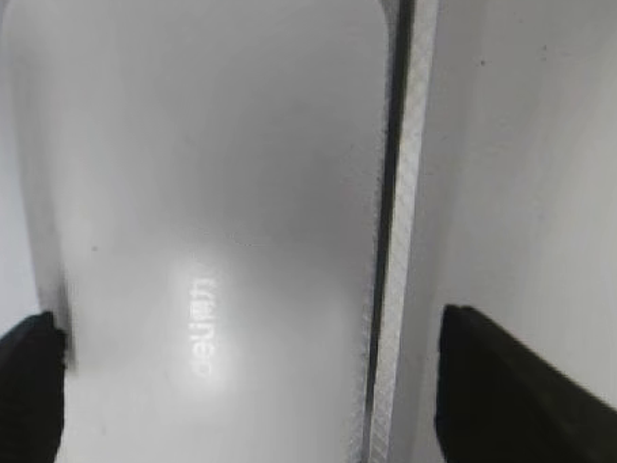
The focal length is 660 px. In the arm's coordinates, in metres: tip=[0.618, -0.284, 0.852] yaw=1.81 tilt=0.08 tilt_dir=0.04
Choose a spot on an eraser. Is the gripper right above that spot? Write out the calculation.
Eraser: at (205, 242)
Going straight down, the gripper lands at: (249, 322)
Offset right in the picture ≈ -0.007 m
Offset up in the picture ≈ 0.017 m
Picture right, in the arm's axes = (cos(yaw), sin(yaw)) = (cos(1.81), sin(1.81)) = (-0.237, 0.972)
Picture up, in the arm's axes = (-sin(yaw), cos(yaw)) = (-0.972, -0.237)
Move = offset right * picture right + offset up * picture up = -0.007 * (-0.237, 0.972) + 0.017 * (-0.972, -0.237) = (-0.015, -0.011) m
Goal = tip + move = (0.618, -0.284) + (-0.015, -0.011) = (0.603, -0.295) m
Length of the move = sqrt((-0.015)^2 + (-0.011)^2) = 0.019 m
Lined up (within 0.02 m)? 0.019 < 0.02, so yes
